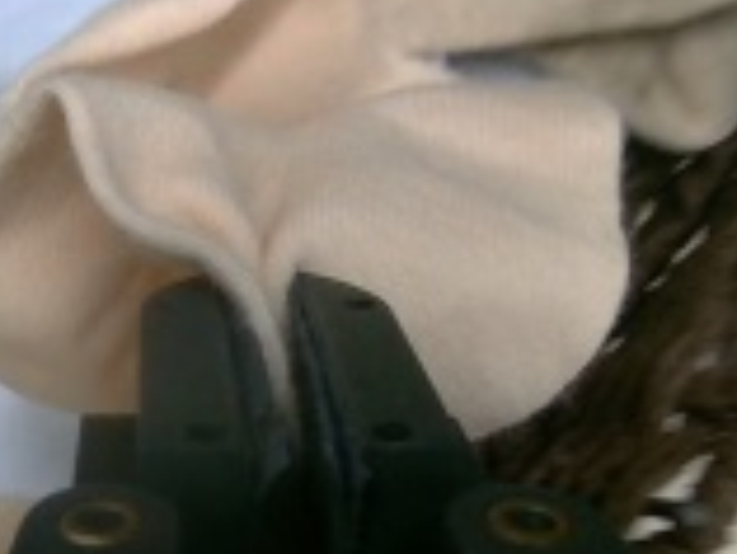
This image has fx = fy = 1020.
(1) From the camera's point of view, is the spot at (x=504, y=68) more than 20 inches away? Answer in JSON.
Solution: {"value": false}
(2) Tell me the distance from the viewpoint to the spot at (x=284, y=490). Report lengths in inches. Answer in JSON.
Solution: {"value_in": 3.6}
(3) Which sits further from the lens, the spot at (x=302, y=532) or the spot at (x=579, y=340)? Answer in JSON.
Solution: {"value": "spot at (x=579, y=340)"}
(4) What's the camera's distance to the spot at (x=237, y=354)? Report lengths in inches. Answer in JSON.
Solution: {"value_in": 3.8}
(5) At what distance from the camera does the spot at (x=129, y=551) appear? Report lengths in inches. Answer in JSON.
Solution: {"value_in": 2.6}
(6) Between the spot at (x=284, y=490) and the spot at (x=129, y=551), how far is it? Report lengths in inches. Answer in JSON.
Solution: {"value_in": 1.1}
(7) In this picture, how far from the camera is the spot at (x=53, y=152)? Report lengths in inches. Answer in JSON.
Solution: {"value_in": 4.4}
